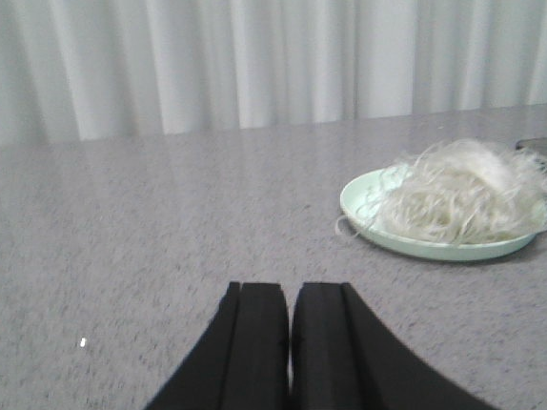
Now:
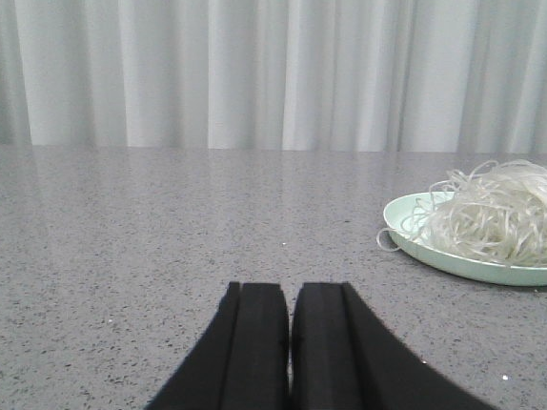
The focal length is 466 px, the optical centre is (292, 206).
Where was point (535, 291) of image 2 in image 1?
[483, 264]
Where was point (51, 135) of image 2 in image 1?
out of view
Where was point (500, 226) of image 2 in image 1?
[447, 209]
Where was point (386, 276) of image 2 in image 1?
[346, 263]
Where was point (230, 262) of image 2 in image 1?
[195, 265]
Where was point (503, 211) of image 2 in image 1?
[448, 194]
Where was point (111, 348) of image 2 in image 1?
[88, 373]
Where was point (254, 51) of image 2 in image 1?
[200, 29]
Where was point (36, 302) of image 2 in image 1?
[8, 332]
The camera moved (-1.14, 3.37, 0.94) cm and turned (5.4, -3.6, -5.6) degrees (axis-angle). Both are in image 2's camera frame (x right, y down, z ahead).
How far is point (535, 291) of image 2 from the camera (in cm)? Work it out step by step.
Same point in image 1: (483, 264)
Lens distortion: small
With the camera's turn undone = (483, 264) rotated by (-5.4, 3.6, 5.6) degrees = (513, 332)
Parallax in y = 332 - 291 = 41 px
Pixels from centre = 332 - 206 = 126 px
Depth = (focal length * move down - pixels from centre * move ahead) / parallax = (466 * 3.37 - 126 * 0.94) / 41 = (1570.42 - 118.44) / 41 = 1451.98 / 41 = 35.4 cm
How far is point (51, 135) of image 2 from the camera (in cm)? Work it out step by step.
Same point in image 1: out of view, so can't triangulate
Estimated depth ≈ 77.9 cm
